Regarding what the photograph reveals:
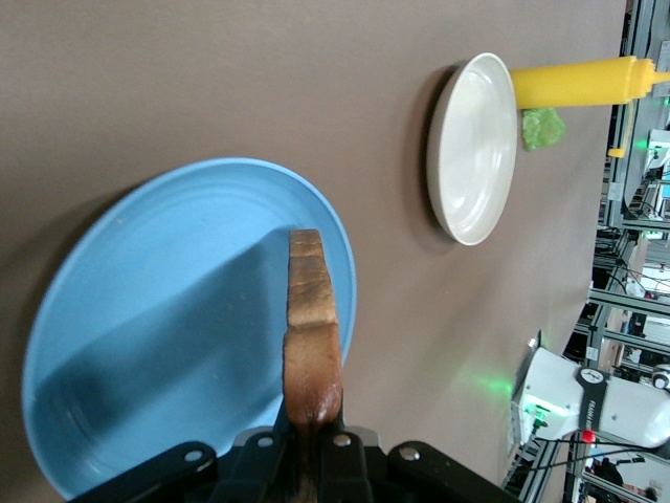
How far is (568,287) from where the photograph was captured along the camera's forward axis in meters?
1.101

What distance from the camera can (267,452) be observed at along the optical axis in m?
0.113

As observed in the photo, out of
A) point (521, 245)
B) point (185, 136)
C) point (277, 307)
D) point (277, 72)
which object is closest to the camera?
point (185, 136)

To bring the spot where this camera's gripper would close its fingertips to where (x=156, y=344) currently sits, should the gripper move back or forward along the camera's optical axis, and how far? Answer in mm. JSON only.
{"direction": "forward", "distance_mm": 48}

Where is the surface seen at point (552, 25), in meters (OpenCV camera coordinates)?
(0.336, -0.361, 0.631)

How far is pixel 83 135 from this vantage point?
17.8 cm

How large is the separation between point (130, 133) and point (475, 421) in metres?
0.667

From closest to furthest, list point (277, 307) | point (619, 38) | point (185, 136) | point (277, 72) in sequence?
point (185, 136) < point (277, 72) < point (277, 307) < point (619, 38)

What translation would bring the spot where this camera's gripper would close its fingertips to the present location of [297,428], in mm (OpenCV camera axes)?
(-2, -9, -38)

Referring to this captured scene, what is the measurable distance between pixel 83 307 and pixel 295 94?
177mm

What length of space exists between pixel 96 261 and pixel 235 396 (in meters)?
0.123

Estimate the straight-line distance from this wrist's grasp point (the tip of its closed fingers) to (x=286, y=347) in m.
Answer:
0.043

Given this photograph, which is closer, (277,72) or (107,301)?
(107,301)

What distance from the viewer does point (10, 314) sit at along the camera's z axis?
16.8 centimetres

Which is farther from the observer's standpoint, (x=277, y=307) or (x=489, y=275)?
(x=489, y=275)

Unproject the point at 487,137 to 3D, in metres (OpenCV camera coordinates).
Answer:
(0.177, -0.140, 0.480)

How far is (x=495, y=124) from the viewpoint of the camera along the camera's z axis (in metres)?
0.481

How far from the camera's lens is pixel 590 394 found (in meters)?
0.785

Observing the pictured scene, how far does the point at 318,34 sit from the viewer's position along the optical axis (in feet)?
0.892

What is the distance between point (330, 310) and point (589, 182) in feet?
3.850

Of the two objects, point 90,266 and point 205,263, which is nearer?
point 90,266

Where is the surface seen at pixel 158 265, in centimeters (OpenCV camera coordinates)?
(-9.2, 0.5, 20.7)

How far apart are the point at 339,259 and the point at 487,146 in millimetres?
297

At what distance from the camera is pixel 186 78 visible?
0.209m

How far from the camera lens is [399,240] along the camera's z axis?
0.393 metres

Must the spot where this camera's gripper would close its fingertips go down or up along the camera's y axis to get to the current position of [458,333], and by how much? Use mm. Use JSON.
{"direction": "down", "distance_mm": 42}

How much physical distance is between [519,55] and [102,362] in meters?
0.604
